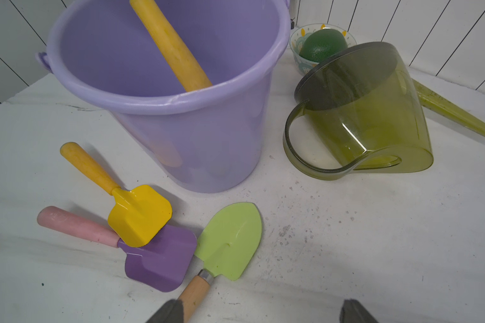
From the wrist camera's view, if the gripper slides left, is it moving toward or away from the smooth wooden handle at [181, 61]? toward
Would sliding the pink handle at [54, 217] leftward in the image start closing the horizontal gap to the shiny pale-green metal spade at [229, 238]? no
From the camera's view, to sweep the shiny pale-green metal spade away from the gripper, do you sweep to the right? no
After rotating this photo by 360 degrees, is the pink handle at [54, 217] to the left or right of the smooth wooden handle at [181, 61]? left
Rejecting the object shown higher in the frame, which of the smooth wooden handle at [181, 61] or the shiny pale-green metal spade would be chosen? the shiny pale-green metal spade
